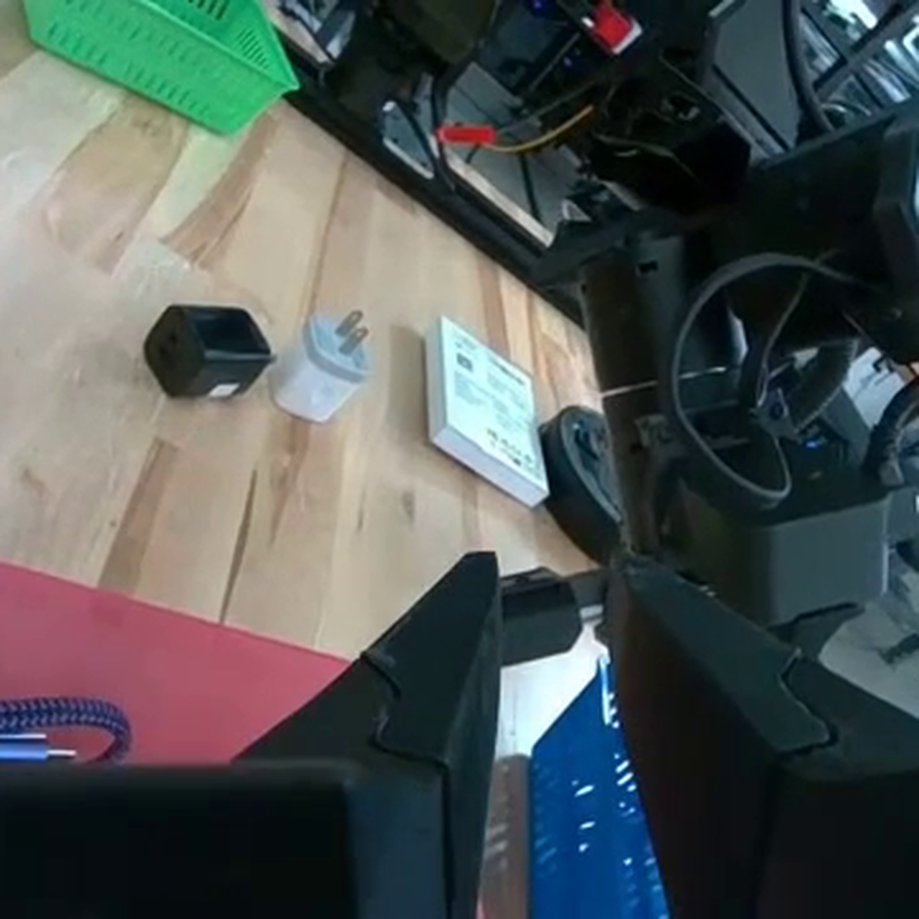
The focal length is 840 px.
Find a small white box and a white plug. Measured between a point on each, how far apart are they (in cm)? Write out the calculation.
Small white box: at (481, 394), depth: about 51.3 cm
White plug: at (317, 373), depth: about 39.1 cm
Offset across the image: about 7.5 cm
Depth offset = 51.3 - 39.1 = 12.2 cm
Total distance = sqrt(offset across the image^2 + depth offset^2) = sqrt(7.5^2 + 12.2^2) = 14.3 cm
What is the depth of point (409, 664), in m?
0.07
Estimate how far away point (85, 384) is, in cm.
32.5
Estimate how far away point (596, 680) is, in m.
0.35
